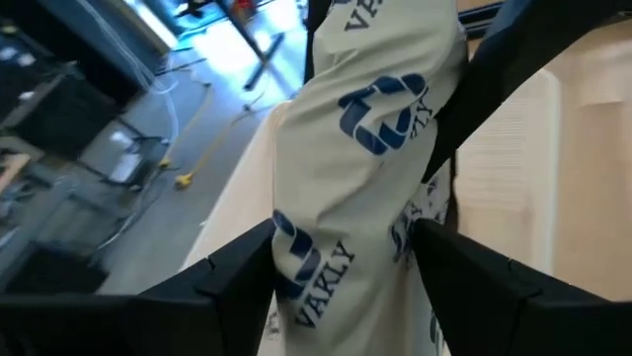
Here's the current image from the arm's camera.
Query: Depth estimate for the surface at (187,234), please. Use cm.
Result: 212.7 centimetres.
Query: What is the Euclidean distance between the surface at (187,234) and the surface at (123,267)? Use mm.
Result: 619 millimetres.
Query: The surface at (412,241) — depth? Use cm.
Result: 10.5 centimetres.
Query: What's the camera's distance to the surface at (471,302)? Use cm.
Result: 7.4 centimetres.
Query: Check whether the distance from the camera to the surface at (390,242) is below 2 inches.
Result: No.
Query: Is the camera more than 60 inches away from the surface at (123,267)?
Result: Yes.
